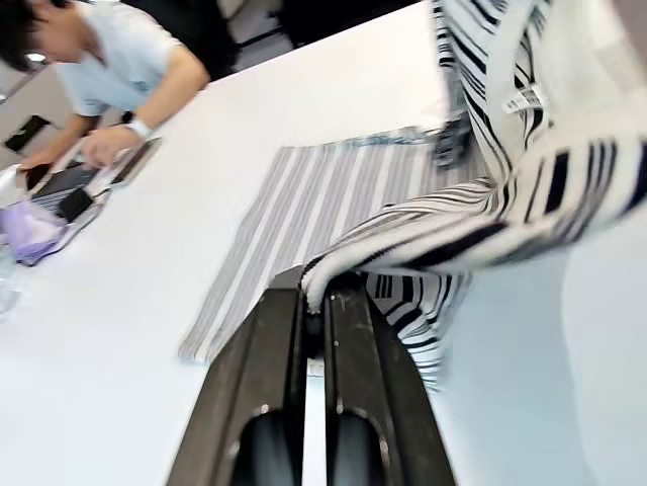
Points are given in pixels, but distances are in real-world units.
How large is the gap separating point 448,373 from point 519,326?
58 mm

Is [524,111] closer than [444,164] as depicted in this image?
Yes

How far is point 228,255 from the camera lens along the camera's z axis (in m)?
0.374

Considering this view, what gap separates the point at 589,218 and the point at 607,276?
0.174 m

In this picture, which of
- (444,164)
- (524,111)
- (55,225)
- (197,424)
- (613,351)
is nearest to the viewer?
(197,424)

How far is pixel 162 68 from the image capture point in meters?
0.805

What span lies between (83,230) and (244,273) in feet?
1.523

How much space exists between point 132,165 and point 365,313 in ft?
2.615

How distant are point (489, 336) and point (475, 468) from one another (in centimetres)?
8.0

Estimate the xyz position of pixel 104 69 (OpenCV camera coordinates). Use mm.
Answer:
(-639, -550, 877)

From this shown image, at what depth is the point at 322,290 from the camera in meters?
0.076

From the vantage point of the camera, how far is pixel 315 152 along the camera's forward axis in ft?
1.407

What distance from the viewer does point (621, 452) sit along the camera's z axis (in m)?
0.156

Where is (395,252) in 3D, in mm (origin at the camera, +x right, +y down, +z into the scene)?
(17, -2, 76)

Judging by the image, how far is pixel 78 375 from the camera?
1.165 ft

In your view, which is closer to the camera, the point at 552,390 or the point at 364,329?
the point at 364,329

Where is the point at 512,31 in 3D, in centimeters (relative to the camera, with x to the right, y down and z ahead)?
(7.7, -9.5, 12.6)

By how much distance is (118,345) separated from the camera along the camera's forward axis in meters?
0.356

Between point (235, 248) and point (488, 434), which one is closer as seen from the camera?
point (488, 434)

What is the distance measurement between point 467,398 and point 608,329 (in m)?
0.096

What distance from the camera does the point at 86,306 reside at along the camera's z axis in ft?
1.428

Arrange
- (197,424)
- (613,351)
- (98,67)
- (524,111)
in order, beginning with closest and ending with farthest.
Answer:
(197,424)
(524,111)
(613,351)
(98,67)

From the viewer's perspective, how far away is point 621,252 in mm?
210
